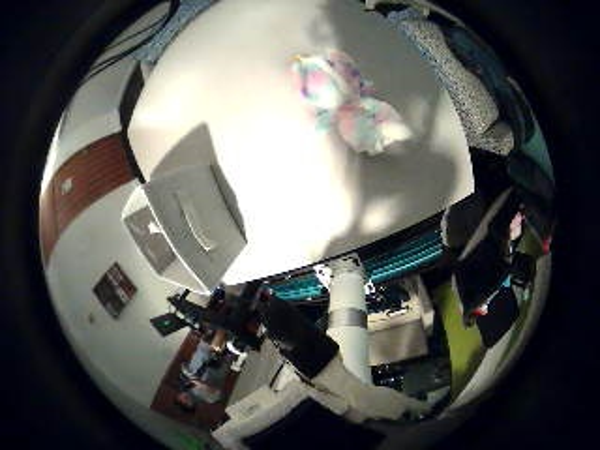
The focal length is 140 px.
the point at (366, 119) distance from lens (cm):
12.3
the point at (310, 158) z distance from camera (cm):
22.4
less depth (the point at (261, 252) vs the point at (240, 132)):
point at (240, 132)
line length the point at (359, 184) to the point at (240, 132) (cm):
23.3
the point at (242, 308) depth value (cm):
80.5
